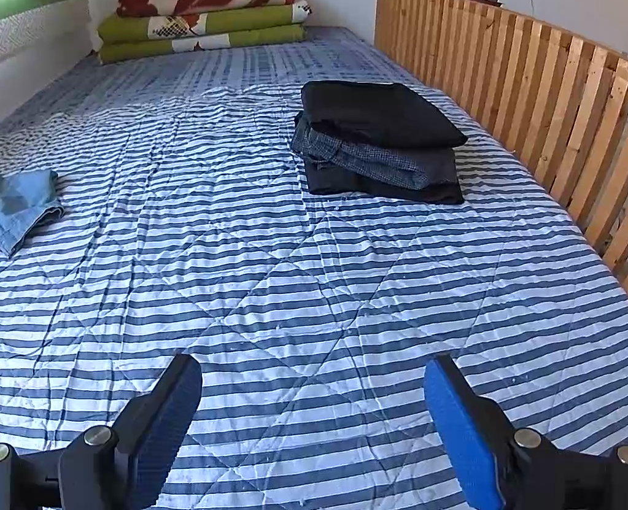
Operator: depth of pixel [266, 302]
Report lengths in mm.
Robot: Somewhere near 369 mm.
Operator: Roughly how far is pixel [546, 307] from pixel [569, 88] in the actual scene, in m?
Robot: Estimated: 0.380 m.
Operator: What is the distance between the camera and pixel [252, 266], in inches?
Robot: Pixel [252, 266] sits about 15.9 in away.
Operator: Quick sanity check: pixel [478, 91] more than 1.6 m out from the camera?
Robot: no
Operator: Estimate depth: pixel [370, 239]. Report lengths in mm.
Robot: That's 442 mm.
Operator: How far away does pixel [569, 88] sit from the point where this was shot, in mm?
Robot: Estimated at 468 mm.
